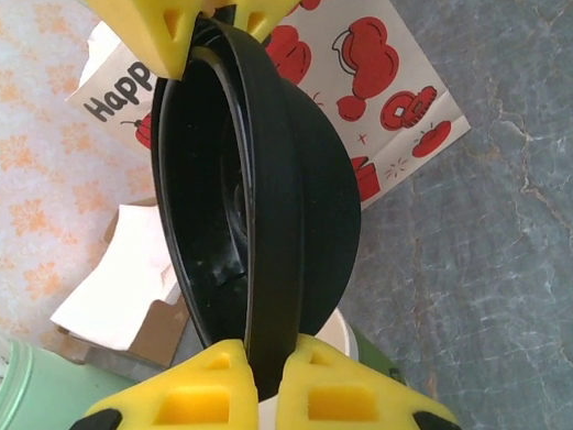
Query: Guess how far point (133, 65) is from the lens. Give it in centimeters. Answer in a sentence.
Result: The image puts point (133, 65) at a depth of 27.0 centimeters.
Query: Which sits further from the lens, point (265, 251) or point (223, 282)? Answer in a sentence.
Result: Comparing how far point (223, 282) and point (265, 251) are from the camera, the farther is point (223, 282).
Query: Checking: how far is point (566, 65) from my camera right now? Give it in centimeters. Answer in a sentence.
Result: From where the picture was taken, point (566, 65) is about 36.4 centimeters away.
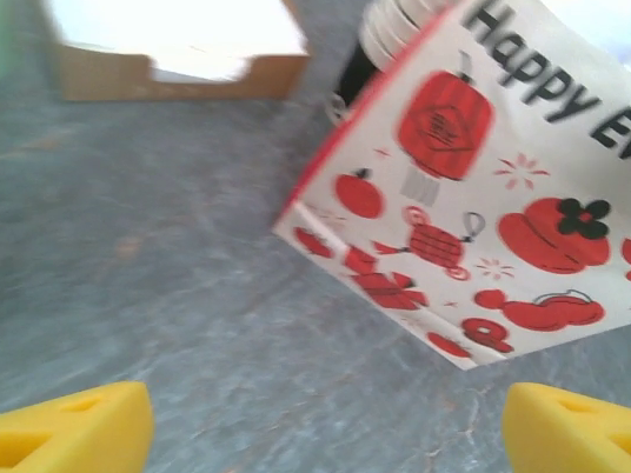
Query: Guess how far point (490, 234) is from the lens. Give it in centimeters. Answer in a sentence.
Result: The image puts point (490, 234) at a depth of 26.2 centimeters.
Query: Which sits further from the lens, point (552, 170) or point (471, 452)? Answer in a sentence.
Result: Comparing how far point (471, 452) and point (552, 170) are from the camera, the farther is point (471, 452).
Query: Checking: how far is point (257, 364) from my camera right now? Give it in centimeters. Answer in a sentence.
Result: From where the picture was taken, point (257, 364) is about 33.5 centimeters away.
